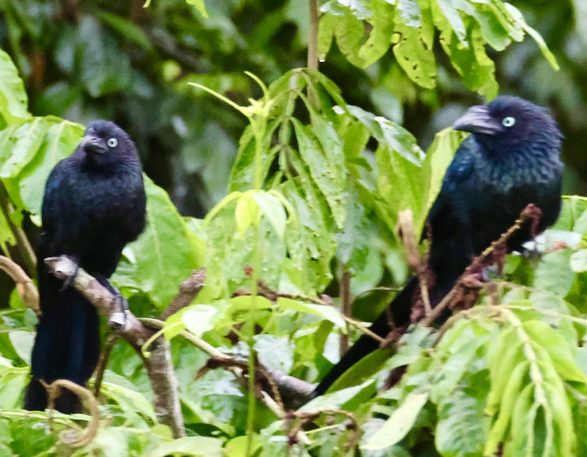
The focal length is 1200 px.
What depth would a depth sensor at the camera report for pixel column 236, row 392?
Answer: Roughly 1.18 meters.
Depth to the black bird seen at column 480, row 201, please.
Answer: 1.33 meters, roughly.
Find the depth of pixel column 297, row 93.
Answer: Roughly 1.22 meters from the viewpoint.
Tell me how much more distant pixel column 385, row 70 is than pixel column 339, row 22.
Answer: It's 0.37 meters deeper.
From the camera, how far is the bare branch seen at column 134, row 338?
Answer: That's 1.12 meters.
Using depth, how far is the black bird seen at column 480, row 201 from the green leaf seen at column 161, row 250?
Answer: Just about 0.36 meters.
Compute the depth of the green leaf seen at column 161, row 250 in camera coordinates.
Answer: The green leaf seen at column 161, row 250 sits about 1.29 meters away.
